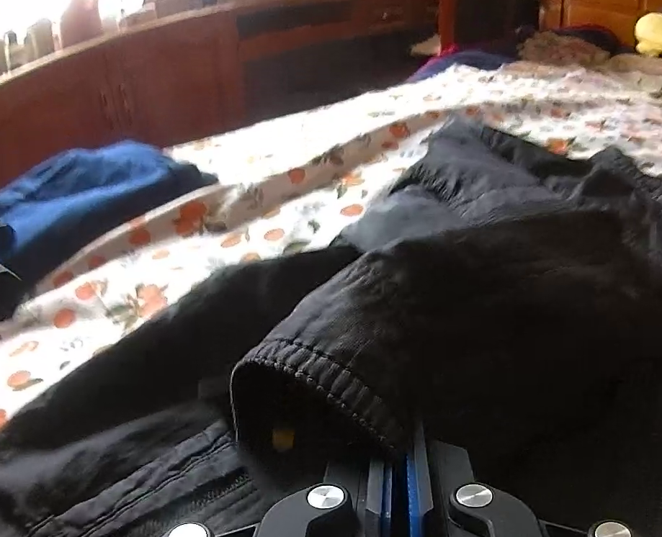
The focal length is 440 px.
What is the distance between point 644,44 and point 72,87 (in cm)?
173.0

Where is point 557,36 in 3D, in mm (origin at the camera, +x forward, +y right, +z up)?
(1286, 779, 865)

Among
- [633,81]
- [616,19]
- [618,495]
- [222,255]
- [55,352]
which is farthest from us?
[616,19]

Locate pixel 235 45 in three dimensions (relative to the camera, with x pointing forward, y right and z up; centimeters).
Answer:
(115.1, -29.7, 64.4)

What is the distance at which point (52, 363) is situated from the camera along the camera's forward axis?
26.1 cm

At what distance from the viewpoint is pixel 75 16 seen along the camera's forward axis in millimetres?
977

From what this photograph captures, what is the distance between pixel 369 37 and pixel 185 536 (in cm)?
171.2

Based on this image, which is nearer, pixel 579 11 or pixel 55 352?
pixel 55 352

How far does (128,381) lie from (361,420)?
167 millimetres

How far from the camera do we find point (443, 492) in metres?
0.080

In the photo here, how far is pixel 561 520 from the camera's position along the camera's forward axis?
5.29 inches

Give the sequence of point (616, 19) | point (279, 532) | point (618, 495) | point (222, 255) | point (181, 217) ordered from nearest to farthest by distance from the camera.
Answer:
1. point (279, 532)
2. point (618, 495)
3. point (222, 255)
4. point (181, 217)
5. point (616, 19)

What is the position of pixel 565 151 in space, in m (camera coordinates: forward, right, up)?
(0.495, 0.295, 0.156)

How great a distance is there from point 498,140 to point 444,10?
943 mm

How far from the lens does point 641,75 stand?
3.309 ft

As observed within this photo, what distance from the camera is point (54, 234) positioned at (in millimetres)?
376

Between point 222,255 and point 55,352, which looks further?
point 222,255

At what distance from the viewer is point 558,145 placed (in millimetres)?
510

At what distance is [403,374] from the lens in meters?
0.116

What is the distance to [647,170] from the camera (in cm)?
44.6

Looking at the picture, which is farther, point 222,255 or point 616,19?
point 616,19

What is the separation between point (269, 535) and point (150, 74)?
3.901 feet

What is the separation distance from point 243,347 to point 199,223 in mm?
211
